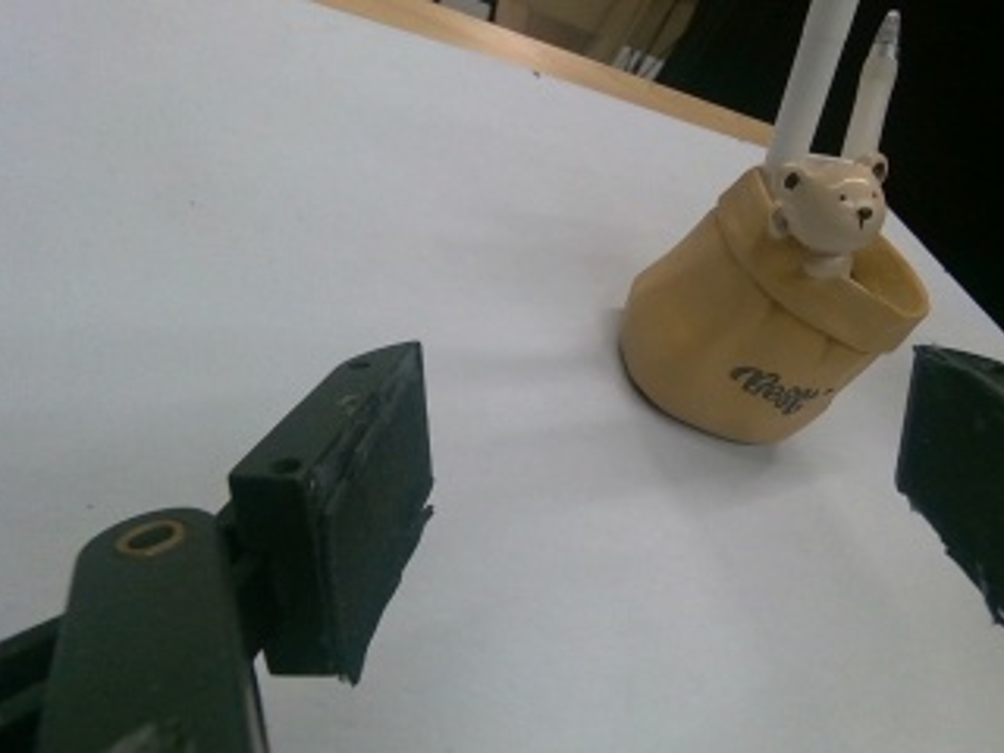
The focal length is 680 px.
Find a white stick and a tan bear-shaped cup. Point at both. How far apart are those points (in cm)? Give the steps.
White stick: pixel (801, 95), depth ≈ 21.1 cm
Tan bear-shaped cup: pixel (782, 296), depth ≈ 20.5 cm
Gap across the image ≈ 6.4 cm
Depth gap = 21.1 − 20.5 = 0.6 cm
Total distance = √(gap across the image² + depth gap²) = √(6.4² + 0.6²) = 6.4 cm
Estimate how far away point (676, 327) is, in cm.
22.6
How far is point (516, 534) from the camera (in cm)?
17.4
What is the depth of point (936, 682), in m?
0.22
